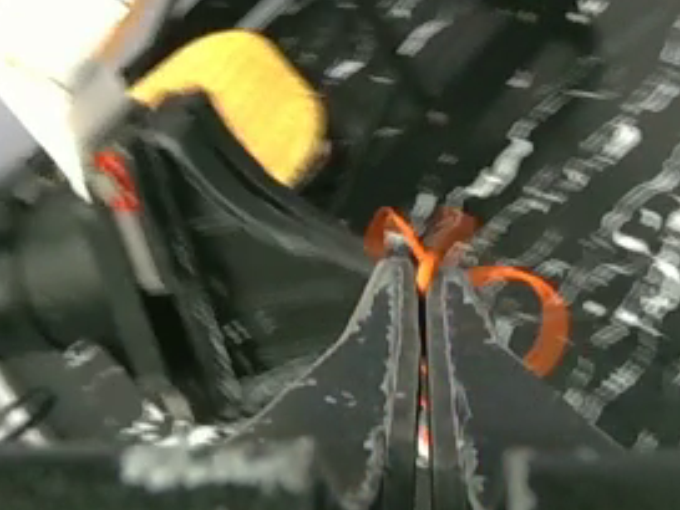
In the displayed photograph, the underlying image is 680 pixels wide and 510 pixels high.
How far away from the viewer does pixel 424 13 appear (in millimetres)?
761

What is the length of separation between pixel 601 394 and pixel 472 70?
22.2cm

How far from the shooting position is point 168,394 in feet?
1.10

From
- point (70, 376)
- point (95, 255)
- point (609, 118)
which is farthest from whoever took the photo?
point (70, 376)

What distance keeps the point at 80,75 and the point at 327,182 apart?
369 mm

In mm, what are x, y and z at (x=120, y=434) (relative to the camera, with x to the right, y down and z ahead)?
(-145, 118, 682)

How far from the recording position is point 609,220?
1.975 ft

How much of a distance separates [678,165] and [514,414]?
55.3 cm

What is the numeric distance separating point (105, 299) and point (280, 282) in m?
0.06

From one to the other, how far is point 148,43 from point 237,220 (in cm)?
50.4

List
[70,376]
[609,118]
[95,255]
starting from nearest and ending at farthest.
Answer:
[95,255] < [609,118] < [70,376]

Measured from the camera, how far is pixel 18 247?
0.34 meters

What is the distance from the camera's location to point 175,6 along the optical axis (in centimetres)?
79.7

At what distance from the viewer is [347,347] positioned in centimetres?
11.1

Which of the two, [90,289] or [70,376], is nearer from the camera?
[90,289]

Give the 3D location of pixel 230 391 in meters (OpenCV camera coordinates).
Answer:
(-0.037, 0.046, 0.346)

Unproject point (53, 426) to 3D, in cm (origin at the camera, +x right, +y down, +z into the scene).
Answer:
(-19.7, 11.7, 71.2)

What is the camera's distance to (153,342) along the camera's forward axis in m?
0.33

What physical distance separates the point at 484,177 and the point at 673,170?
0.13 m

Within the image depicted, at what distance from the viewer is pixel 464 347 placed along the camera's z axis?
0.343 feet

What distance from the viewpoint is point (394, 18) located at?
772 millimetres

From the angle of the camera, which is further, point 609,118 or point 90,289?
point 609,118
